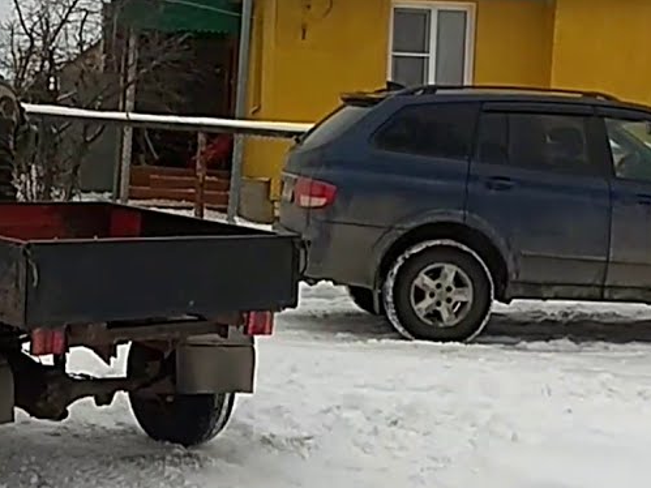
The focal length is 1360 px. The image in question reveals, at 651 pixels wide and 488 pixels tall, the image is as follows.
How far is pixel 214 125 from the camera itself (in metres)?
12.9

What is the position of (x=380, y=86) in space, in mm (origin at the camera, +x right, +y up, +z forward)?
(590, 1709, 14885)

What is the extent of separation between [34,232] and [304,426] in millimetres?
1635

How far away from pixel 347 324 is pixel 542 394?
96.1 inches

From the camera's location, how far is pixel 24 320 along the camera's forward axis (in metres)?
4.79

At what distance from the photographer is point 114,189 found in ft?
48.8

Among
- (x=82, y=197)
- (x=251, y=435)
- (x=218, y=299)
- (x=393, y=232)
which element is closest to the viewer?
(x=218, y=299)

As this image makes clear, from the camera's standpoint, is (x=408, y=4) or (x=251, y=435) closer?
(x=251, y=435)

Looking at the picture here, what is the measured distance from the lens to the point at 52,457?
19.4 ft

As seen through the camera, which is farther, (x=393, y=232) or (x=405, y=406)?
(x=393, y=232)

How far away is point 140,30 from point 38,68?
1.28m

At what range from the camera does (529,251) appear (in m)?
8.91

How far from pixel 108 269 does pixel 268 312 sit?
0.77 metres

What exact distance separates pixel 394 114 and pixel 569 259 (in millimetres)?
1468

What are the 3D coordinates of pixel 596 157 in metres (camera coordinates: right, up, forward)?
(1.77, 0.57, 9.06)

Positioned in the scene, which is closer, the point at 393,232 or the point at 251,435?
the point at 251,435

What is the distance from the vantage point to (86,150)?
558 inches

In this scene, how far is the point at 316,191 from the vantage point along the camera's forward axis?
874 centimetres

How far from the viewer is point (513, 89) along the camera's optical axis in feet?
30.4

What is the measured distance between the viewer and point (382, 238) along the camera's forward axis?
8759 mm

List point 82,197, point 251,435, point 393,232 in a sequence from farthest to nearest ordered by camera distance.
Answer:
point 82,197, point 393,232, point 251,435

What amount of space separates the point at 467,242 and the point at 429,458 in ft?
9.91

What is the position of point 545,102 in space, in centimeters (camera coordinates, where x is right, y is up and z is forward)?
(146, 94, 916)
